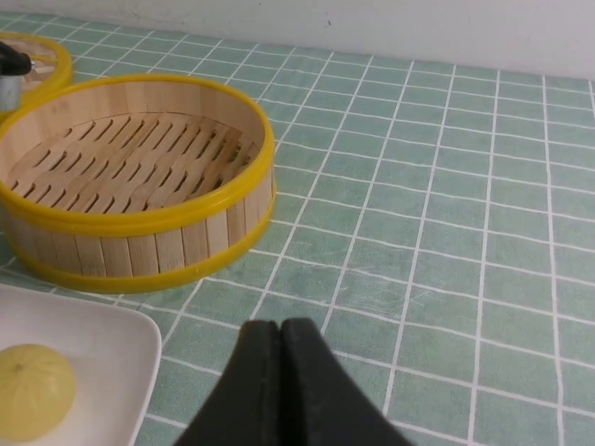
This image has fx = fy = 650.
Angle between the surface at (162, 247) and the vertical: 2°
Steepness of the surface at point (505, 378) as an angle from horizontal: 0°
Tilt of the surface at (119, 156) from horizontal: 0°
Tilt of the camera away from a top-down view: 53°
